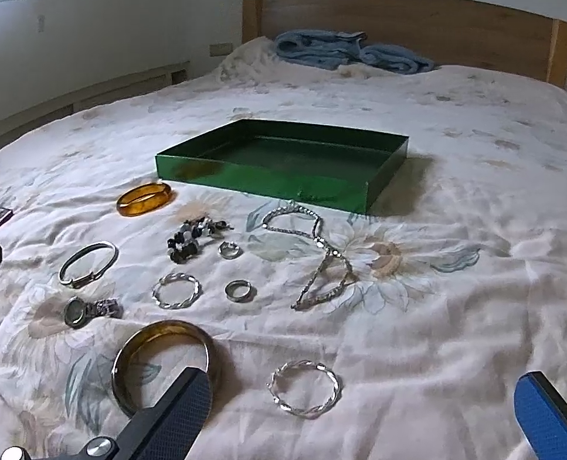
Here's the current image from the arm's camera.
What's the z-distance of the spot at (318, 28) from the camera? Around 180.9 centimetres.
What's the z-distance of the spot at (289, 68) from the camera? Around 157.4 centimetres.
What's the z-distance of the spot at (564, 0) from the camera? Around 121.5 centimetres.
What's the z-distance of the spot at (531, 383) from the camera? Around 8.0 centimetres.
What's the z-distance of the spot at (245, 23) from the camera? Around 195.2 centimetres.
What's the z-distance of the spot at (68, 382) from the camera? Around 20.0 centimetres.
